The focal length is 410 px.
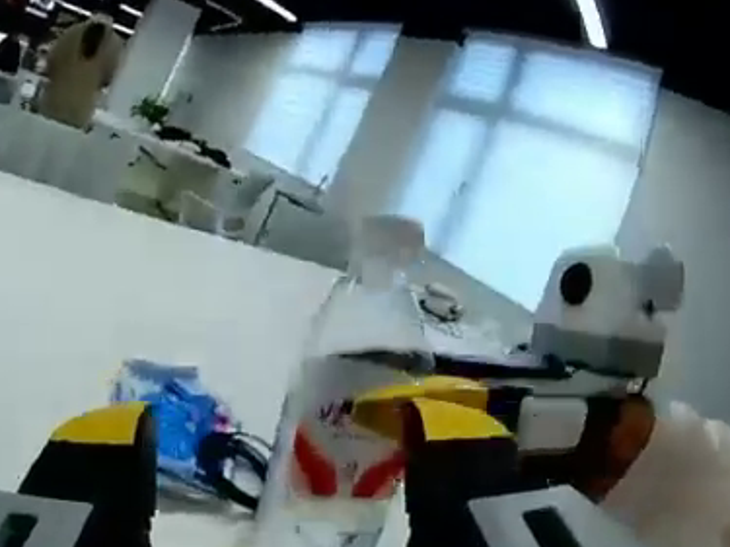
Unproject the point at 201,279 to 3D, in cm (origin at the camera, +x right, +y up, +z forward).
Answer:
(-36.5, -1.8, 87.4)

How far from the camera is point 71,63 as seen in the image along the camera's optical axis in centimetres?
183.5

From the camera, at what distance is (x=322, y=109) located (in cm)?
387.6

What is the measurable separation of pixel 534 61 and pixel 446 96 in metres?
0.787

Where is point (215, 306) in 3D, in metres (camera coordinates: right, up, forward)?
(-0.298, -0.071, 0.787)

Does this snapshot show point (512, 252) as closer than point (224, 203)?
Yes

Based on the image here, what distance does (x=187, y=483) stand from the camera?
1.084ft

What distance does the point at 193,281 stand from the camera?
2.756ft

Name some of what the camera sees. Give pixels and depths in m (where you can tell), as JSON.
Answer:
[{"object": "bottle", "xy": [345, 433]}, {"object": "blue packet", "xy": [168, 405], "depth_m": 0.410}, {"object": "coiled black cable", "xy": [230, 462]}]

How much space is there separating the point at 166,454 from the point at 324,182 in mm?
3493

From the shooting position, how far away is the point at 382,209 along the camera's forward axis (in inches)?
128.23

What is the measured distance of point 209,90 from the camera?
5341 millimetres

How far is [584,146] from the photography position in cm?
235.6

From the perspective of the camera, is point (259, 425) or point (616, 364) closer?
point (616, 364)

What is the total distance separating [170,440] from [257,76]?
5168 mm

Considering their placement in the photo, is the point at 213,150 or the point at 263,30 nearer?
the point at 213,150

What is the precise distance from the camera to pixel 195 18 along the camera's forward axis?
4763 mm

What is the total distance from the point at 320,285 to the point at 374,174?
7.141 ft
